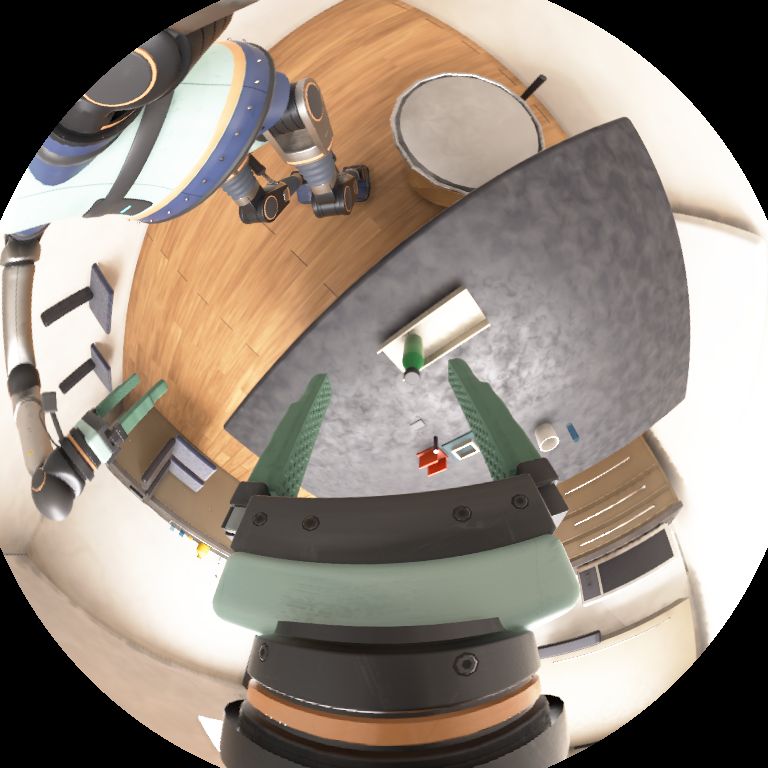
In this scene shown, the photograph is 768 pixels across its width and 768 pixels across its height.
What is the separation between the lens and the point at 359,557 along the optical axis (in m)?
0.045

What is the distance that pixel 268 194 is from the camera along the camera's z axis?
1.973ft

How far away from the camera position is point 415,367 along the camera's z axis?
412mm

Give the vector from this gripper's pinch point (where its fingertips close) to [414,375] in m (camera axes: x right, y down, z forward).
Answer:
(0.046, -0.009, 0.236)

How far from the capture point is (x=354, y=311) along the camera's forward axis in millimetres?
501

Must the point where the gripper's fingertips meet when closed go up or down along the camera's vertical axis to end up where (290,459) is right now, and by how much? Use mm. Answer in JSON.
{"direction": "down", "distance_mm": 35}

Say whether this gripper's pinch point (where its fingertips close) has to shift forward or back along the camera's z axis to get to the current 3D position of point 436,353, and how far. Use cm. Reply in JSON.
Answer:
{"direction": "forward", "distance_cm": 34.9}

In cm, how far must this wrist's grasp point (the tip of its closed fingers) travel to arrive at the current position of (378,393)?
44.7

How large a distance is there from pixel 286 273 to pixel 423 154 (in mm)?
976

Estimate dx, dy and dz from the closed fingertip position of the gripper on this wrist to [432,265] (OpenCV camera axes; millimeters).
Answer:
(88, -217, 261)

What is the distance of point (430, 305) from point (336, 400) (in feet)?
1.107

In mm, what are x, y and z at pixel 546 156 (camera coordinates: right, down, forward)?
(303, -424, 258)

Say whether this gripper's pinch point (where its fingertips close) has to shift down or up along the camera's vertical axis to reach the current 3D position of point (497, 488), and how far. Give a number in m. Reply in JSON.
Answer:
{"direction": "down", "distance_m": 0.031}

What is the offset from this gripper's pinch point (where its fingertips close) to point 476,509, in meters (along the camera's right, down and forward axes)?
(0.019, 0.035, -0.116)

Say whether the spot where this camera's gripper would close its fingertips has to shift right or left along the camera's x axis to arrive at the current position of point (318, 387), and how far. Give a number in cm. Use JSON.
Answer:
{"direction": "left", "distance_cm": 4.3}

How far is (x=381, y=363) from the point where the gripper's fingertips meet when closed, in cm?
39.9

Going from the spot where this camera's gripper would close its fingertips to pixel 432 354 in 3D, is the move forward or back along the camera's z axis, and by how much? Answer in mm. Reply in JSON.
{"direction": "forward", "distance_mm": 359}

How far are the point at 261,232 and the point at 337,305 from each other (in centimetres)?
102.9

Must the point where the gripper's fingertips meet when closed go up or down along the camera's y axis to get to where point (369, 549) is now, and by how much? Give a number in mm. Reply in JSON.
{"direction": "down", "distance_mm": 41}

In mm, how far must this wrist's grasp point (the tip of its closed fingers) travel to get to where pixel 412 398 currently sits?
449
